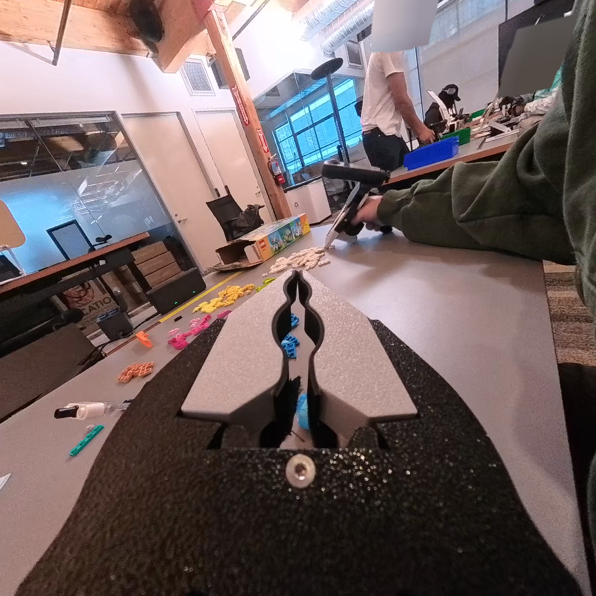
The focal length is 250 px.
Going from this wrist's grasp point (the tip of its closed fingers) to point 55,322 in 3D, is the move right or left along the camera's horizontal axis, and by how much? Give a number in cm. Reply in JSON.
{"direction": "left", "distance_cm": 167.4}

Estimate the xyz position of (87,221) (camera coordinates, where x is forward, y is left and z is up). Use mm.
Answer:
(3204, 2695, 980)

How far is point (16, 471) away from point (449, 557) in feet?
1.317

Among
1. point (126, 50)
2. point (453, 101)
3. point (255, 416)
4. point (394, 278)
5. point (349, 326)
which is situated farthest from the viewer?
point (126, 50)

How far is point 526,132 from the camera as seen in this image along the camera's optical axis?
0.262m

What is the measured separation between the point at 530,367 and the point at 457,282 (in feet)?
0.455

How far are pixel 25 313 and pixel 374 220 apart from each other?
250.9cm

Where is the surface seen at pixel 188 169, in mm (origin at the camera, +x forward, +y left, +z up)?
(4139, 1806, 2135)

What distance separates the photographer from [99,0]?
297.0cm

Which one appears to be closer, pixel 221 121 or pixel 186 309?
pixel 186 309

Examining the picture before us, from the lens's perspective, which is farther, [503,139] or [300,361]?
[503,139]

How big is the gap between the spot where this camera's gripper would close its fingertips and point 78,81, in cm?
472.9

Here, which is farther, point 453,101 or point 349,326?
point 453,101

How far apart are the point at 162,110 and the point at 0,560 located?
5048mm

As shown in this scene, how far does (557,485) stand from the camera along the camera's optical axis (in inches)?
4.59

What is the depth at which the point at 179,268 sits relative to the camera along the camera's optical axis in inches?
162.78

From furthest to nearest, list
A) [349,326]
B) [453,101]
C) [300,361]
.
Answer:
[453,101]
[300,361]
[349,326]

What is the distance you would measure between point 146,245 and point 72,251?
179.6 centimetres

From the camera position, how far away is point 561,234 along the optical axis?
249mm

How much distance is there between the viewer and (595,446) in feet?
0.427

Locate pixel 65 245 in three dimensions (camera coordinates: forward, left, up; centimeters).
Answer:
(205.3, 191.2, 43.4)

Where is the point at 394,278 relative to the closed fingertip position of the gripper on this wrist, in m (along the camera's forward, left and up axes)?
(0.200, -0.136, 0.012)

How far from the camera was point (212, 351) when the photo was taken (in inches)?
3.22

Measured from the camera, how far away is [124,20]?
10.816 ft

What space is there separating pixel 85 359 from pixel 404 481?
615 mm

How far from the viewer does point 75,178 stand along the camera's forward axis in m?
3.119

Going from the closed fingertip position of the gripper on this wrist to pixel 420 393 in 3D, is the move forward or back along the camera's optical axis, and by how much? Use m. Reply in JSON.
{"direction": "back", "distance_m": 0.083}
